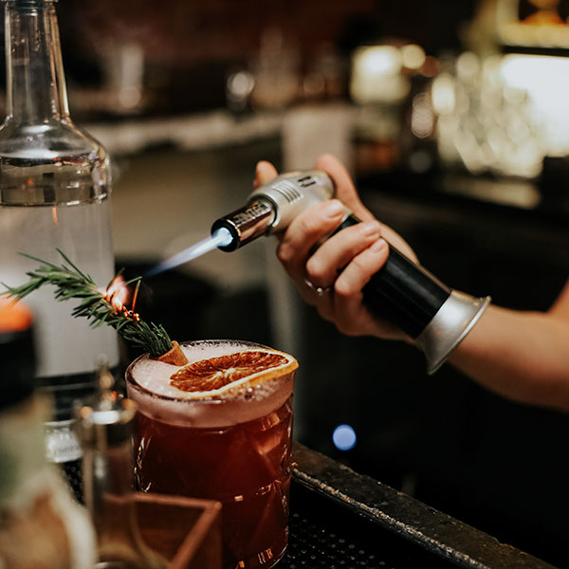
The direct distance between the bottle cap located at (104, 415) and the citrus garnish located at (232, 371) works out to 0.110m.
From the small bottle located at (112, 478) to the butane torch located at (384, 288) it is 0.295m.
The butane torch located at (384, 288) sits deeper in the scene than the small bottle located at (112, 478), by 0.251m.
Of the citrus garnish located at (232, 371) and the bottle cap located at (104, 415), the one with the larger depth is the citrus garnish.
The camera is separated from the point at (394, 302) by 0.723m.
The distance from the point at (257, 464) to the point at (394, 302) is 0.197m.
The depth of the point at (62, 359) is 0.725m.
